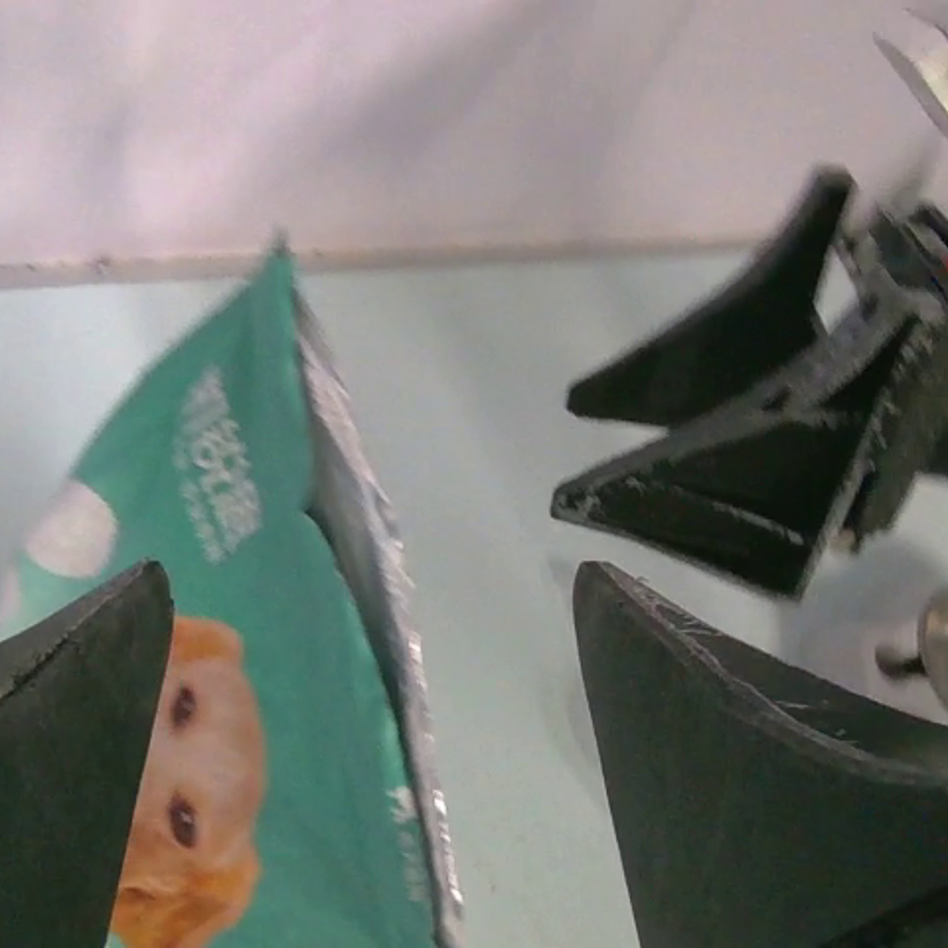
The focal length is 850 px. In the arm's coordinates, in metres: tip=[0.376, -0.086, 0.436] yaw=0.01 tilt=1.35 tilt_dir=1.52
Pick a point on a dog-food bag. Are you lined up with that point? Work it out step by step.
Dog-food bag: at (279, 854)
Spot straight below the gripper: (258, 713)
Offset right in the picture ≈ 0.009 m
Offset up in the picture ≈ -0.039 m
Picture right, in the arm's axes = (cos(yaw), sin(yaw)) = (cos(0.01), sin(0.01)) = (1.000, 0.010)
Picture up, in the arm's axes = (-sin(yaw), cos(yaw)) = (-0.010, 1.000)
Move = offset right × picture right + offset up × picture up = 0.009 × (1.000, 0.010) + (-0.039) × (-0.010, 1.000) = (0.009, -0.039) m
Target = tip + move = (0.376, -0.086) + (0.009, -0.039) = (0.385, -0.125) m
Length of the move = √(0.009² + (-0.039)²) = 0.040 m
Lined up (within 0.02 m)? 0.040 ≥ 0.02, so no
